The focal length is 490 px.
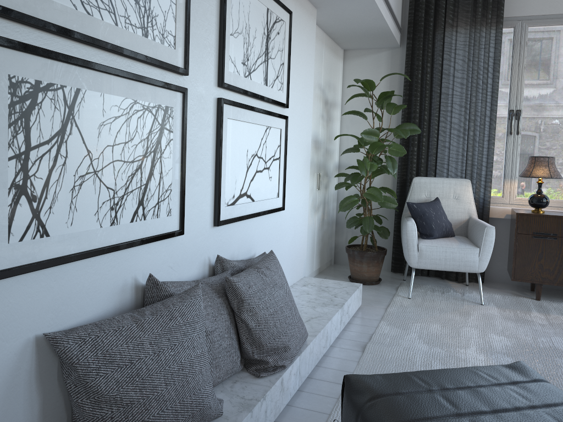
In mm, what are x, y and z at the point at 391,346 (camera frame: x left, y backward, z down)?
(-548, -2424, 771)

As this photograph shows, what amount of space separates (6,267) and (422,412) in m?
0.97

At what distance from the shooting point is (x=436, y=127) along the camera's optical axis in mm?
3892

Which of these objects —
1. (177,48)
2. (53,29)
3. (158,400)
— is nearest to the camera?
(53,29)

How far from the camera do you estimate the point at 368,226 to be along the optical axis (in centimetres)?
353

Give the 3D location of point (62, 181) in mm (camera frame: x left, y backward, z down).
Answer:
(545, -1211, -25)

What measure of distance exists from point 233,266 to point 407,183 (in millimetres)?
2409

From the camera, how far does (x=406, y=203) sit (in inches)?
138

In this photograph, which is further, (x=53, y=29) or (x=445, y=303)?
(x=445, y=303)

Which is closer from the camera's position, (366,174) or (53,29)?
(53,29)

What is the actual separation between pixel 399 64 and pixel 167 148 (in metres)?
2.96

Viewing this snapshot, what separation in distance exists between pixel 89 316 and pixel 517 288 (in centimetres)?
335

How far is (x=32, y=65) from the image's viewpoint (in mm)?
1108

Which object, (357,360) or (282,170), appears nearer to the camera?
(357,360)

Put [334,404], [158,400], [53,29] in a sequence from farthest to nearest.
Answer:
[334,404]
[158,400]
[53,29]

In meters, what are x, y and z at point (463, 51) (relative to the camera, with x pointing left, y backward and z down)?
(-1.41, -3.77, -1.09)

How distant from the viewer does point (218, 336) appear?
1.64 metres

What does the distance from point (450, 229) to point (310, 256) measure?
1.04 metres

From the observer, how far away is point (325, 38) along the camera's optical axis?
3.72 meters

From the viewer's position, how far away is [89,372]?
1.19 metres

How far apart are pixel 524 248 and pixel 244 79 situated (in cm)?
239

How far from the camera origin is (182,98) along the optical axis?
1695 millimetres

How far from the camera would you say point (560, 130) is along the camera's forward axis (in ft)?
12.2
